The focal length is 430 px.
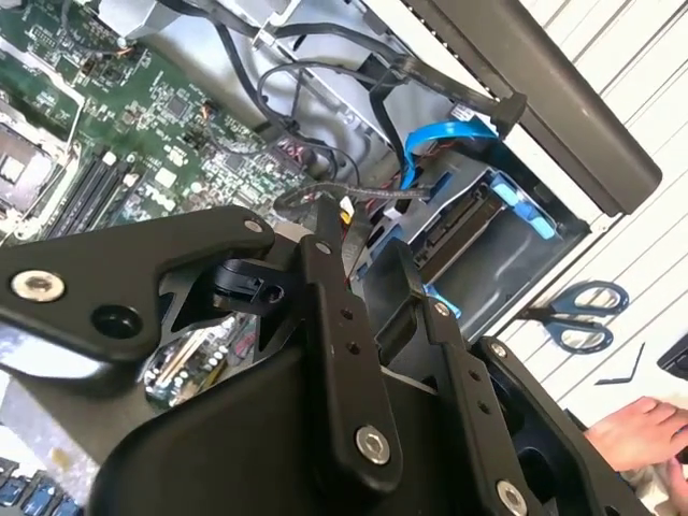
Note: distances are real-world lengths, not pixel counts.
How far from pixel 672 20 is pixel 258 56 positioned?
33.4 cm

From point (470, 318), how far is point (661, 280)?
0.989 ft

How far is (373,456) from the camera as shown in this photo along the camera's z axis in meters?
0.064

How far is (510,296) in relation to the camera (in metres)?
0.260

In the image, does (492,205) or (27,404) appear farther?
(492,205)

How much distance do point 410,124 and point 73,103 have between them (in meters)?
0.258

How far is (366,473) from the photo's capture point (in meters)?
0.061

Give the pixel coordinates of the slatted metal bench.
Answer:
(634, 129)

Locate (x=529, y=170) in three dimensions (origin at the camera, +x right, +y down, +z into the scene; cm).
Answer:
(10.0, -4.6, 22.7)

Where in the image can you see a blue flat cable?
(452,131)

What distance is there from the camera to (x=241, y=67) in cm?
32.9

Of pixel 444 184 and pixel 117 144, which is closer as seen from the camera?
pixel 444 184

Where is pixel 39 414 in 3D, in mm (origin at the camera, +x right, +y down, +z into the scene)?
(-43, 23, 60)

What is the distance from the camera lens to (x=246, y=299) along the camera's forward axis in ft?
0.362

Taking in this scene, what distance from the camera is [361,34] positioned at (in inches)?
9.39

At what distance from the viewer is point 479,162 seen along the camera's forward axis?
0.237m

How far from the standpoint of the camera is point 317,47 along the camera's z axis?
25.0 centimetres

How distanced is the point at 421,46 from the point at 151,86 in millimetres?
231

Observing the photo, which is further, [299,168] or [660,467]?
[660,467]
